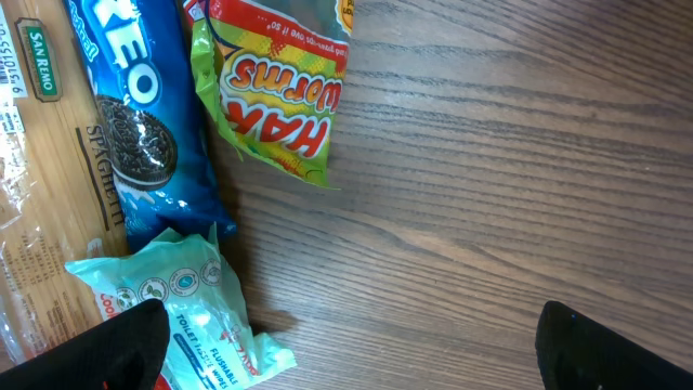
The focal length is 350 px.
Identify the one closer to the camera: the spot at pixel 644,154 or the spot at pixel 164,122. the spot at pixel 164,122
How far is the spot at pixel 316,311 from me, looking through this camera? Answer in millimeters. about 243 mm
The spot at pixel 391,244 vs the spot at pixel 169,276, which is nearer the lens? the spot at pixel 169,276
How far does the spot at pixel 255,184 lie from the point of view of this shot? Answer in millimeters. about 213 mm
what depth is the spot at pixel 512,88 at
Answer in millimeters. about 207 mm
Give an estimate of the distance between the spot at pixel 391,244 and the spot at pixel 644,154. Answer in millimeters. about 174 mm
